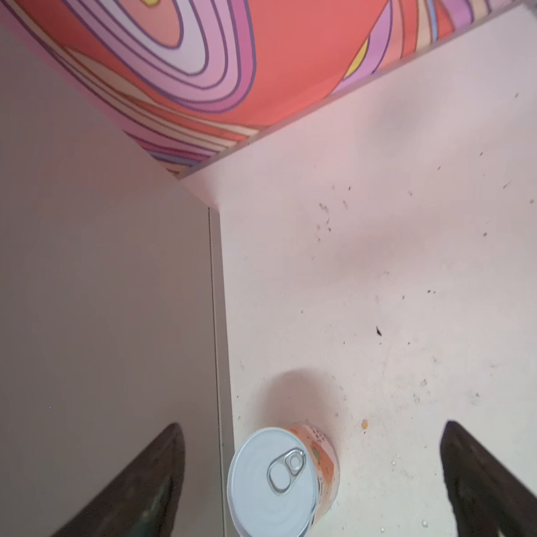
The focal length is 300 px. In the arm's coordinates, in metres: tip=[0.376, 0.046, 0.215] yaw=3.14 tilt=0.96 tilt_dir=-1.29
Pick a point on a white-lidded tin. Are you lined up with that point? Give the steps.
White-lidded tin: pixel (284, 470)
Going straight down, the gripper lands at: (387, 424)
Gap right in the image ≈ -0.072 m
Gap up in the image ≈ -0.028 m
Image right, in the arm's axes = (cos(yaw), sin(yaw)) = (cos(3.14), sin(3.14)) = (-1.000, 0.002)
Image up, in the arm's axes = (-sin(yaw), cos(yaw)) = (-0.002, -1.000)
Move = gap right × image right + gap up × image up = -0.072 × (-1.000, 0.002) + (-0.028) × (-0.002, -1.000) = (0.072, 0.028) m
Target = tip + move = (0.376, 0.046) + (0.072, 0.028) = (0.448, 0.074) m
Distance to move = √(0.072² + 0.028²) = 0.077 m
Lined up (within 0.02 m)? 0.077 ≥ 0.02, so no
